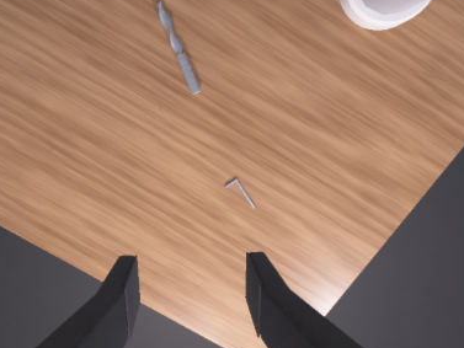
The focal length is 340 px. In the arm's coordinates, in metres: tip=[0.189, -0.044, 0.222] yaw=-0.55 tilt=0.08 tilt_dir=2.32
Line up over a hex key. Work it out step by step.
Hex key: pixel (241, 189)
Spot straight below the gripper: (206, 173)
Gap right in the picture ≈ 0.040 m
Gap up in the picture ≈ -0.020 m
Picture right, in the arm's axes = (cos(yaw), sin(yaw)) = (cos(-0.55), sin(-0.55)) = (0.853, -0.523)
Picture up, in the arm's axes = (-sin(yaw), cos(yaw)) = (0.523, 0.853)
Move = gap right × picture right + gap up × picture up = 0.040 × (0.853, -0.523) + (-0.020) × (0.523, 0.853) = (0.024, -0.038) m
Goal = tip + move = (0.189, -0.044) + (0.024, -0.038) = (0.213, -0.082) m
Length of the move = √(0.024² + (-0.038)²) = 0.045 m
Lined up before the move (within 0.02 m)? 0.045 ≥ 0.02, so no
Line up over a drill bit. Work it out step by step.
Drill bit: pixel (179, 52)
Spot straight below the gripper: (206, 173)
Gap right in the picture ≈ -0.028 m
Gap up in the picture ≈ 0.127 m
Picture right, in the arm's axes = (cos(yaw), sin(yaw)) = (cos(-0.55), sin(-0.55)) = (0.853, -0.523)
Picture up, in the arm's axes = (-sin(yaw), cos(yaw)) = (0.523, 0.853)
Move = gap right × picture right + gap up × picture up = -0.028 × (0.853, -0.523) + 0.127 × (0.523, 0.853) = (0.043, 0.123) m
Goal = tip + move = (0.189, -0.044) + (0.043, 0.123) = (0.232, 0.079) m
Length of the move = √(0.043² + 0.123²) = 0.130 m
Lined up before the move (within 0.02 m)? 0.130 ≥ 0.02, so no
